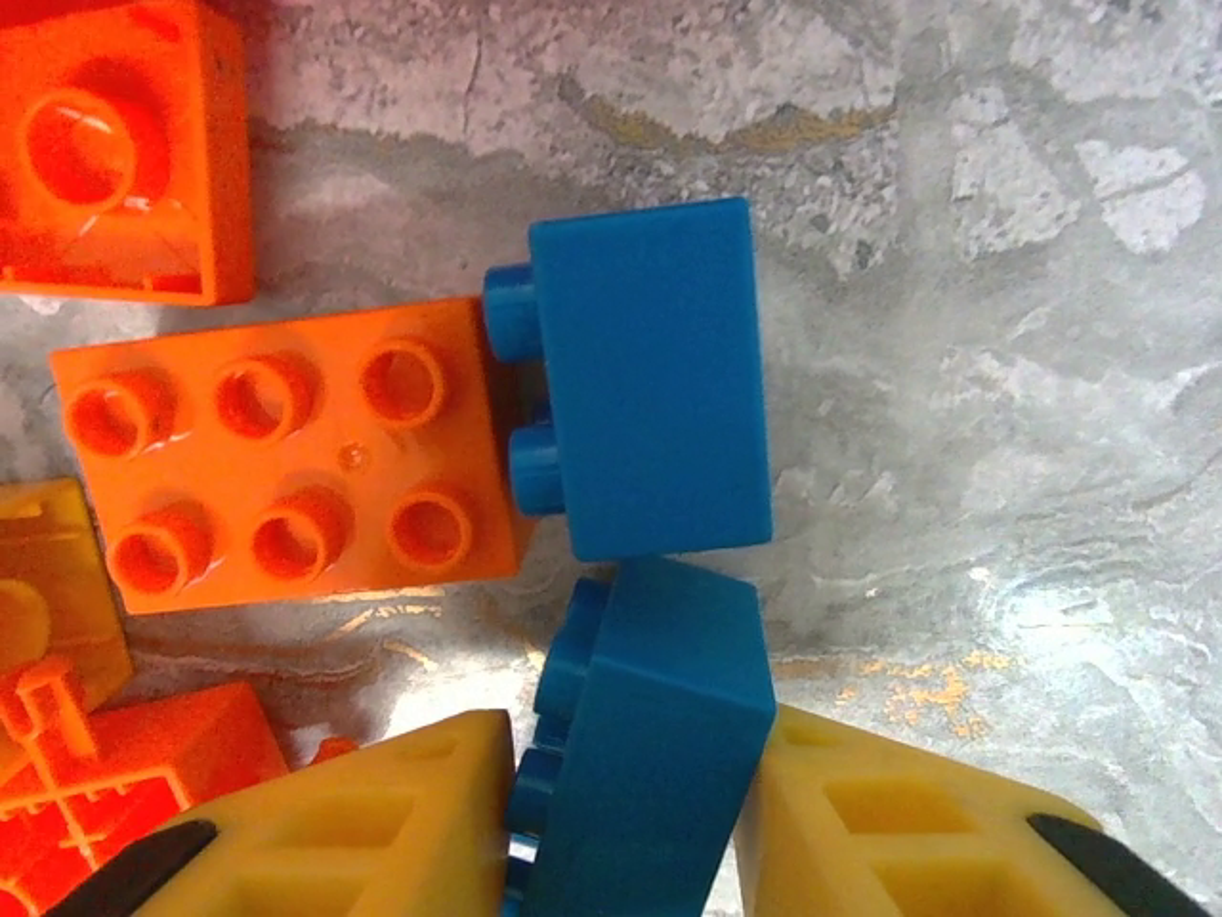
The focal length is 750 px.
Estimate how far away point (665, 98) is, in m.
0.09
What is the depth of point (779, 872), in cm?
6.8
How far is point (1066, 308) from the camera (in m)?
0.09
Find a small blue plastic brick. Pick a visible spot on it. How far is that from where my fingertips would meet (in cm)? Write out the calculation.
Where the fingertips would meet: pixel (622, 741), depth ≈ 9.3 cm
Small blue plastic brick: pixel (634, 304), depth ≈ 6.5 cm
Ahead = object depth − fingertip depth = 6.5 − 9.3 = -2.8 cm
Right of the fingertips ≈ 0.1 cm
Down from the fingertips ≈ -4.9 cm
Total distance = √(ahead² + right² + down²) = √((-2.8)² + 0.1² + (-4.9)²) = 5.6 cm
